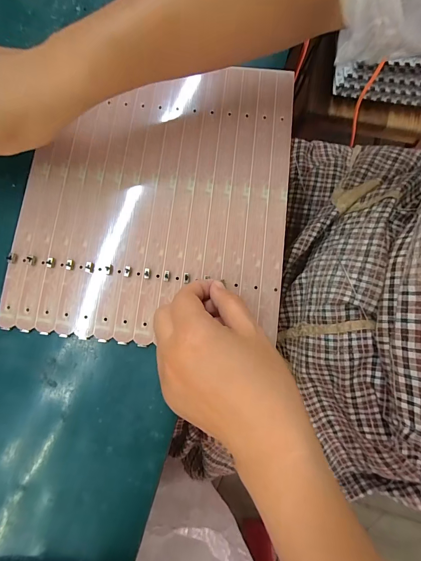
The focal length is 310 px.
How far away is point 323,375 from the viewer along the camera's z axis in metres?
0.30

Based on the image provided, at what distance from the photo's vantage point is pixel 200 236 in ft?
0.90

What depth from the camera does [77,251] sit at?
26.9 centimetres

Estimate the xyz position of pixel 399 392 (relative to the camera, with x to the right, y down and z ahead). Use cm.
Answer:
(12.5, 7.4, 21.2)

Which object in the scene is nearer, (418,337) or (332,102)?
(418,337)

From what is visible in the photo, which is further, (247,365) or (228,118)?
(228,118)

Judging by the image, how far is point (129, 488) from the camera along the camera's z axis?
0.24m

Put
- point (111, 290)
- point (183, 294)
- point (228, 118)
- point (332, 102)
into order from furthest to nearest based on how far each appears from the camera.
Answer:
point (332, 102) > point (228, 118) > point (111, 290) > point (183, 294)

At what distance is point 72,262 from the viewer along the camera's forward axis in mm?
266

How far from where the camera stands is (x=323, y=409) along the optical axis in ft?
1.04

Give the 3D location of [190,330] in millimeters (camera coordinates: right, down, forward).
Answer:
(-13, 31, 190)

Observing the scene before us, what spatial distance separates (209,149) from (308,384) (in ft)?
0.82

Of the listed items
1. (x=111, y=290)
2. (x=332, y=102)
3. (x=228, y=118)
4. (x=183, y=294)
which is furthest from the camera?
(x=332, y=102)

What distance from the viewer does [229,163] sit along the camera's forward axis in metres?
0.29

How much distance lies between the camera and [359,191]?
34.0 cm

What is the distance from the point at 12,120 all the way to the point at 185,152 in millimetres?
141

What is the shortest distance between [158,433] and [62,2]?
0.46 m

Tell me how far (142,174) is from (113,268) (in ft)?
0.31

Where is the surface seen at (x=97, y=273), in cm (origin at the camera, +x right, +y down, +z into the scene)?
(-10.0, -0.7, 26.7)

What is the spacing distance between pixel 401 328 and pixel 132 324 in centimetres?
20.0

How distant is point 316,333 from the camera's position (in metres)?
0.30

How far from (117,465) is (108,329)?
10.7cm

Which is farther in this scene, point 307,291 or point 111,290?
point 307,291
